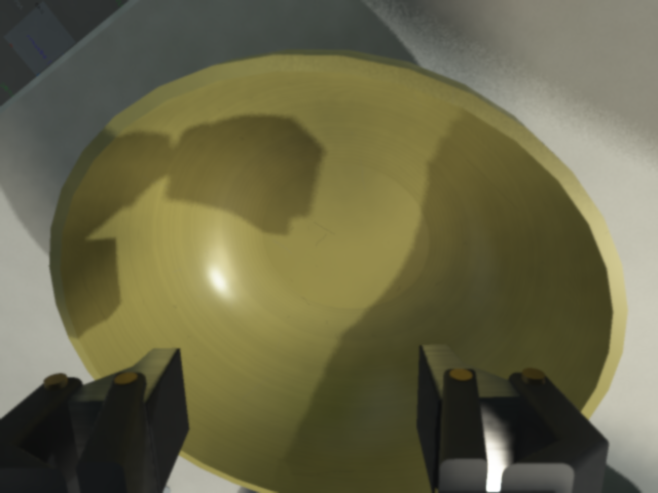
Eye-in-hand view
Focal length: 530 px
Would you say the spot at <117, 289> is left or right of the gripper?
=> Looks like left.
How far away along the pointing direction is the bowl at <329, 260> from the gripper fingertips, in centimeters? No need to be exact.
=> 6 centimeters ahead.
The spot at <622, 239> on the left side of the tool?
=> nope
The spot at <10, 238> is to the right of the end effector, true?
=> nope
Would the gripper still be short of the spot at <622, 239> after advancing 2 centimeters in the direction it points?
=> yep
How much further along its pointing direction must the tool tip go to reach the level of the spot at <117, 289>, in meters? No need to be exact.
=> 0.03 meters or so.
